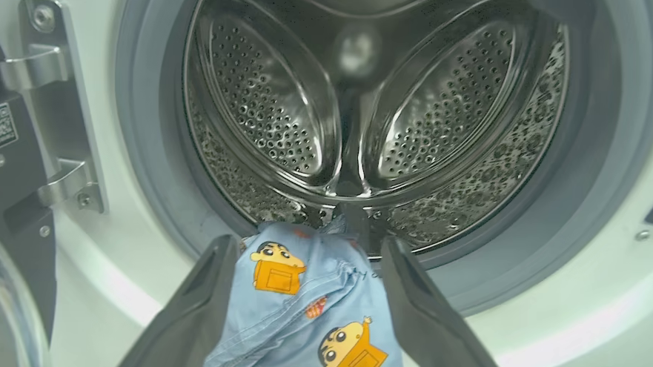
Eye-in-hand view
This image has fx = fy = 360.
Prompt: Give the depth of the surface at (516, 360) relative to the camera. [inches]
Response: 12.4 in

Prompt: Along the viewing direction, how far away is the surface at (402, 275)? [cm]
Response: 9.2 cm

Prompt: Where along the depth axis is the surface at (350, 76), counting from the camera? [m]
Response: 0.550 m

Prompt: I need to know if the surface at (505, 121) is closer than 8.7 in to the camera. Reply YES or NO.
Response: NO

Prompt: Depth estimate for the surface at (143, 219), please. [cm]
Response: 27.0 cm

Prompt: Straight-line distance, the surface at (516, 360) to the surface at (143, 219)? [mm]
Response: 336 mm

